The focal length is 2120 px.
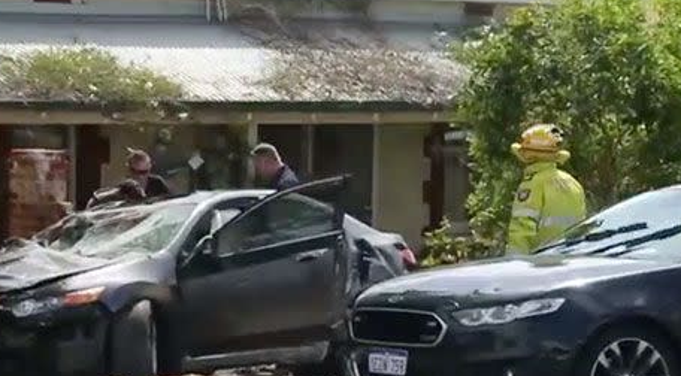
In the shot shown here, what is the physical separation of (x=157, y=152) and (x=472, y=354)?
43.7ft

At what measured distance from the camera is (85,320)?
571 inches

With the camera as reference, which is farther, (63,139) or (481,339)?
(63,139)

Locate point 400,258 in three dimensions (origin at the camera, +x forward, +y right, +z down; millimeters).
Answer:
(16371, 466, 547)

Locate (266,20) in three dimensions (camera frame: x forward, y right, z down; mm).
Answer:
(26140, -910, -2068)

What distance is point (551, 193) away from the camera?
14.4 m

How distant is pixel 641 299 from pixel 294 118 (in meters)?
12.6

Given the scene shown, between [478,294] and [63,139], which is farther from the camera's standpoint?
[63,139]

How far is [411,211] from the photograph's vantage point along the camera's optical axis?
89.9ft

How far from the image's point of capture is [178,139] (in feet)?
81.1

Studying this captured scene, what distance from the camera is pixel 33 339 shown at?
571 inches

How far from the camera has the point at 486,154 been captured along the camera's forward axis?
1914 cm

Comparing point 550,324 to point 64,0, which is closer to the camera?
point 550,324

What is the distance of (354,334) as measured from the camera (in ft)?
41.4

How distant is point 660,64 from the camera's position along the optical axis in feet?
60.8

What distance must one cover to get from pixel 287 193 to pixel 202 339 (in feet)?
4.23

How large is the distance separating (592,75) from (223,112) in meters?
6.10

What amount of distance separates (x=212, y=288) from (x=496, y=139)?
14.8 ft

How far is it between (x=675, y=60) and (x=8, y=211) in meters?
7.42

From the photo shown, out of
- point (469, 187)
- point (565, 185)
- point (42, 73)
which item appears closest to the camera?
point (565, 185)

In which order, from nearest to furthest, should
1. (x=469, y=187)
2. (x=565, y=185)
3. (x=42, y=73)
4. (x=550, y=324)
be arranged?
(x=550, y=324) < (x=565, y=185) < (x=42, y=73) < (x=469, y=187)

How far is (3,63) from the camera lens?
2286cm

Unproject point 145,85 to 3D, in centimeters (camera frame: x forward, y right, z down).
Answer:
(2317, -213, -112)
